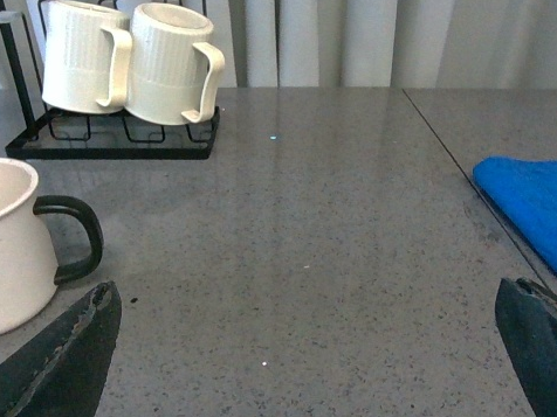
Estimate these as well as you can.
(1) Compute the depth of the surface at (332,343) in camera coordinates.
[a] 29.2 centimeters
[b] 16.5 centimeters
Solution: [a]
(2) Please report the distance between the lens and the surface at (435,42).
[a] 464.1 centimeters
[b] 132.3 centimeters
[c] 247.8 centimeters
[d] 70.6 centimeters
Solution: [d]
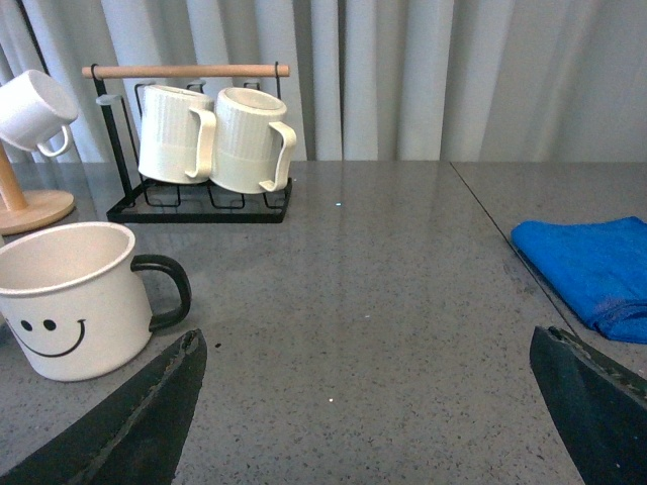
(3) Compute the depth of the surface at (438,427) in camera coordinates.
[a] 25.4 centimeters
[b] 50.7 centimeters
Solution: [a]
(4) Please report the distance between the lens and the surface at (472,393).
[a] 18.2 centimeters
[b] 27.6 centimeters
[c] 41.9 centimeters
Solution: [b]
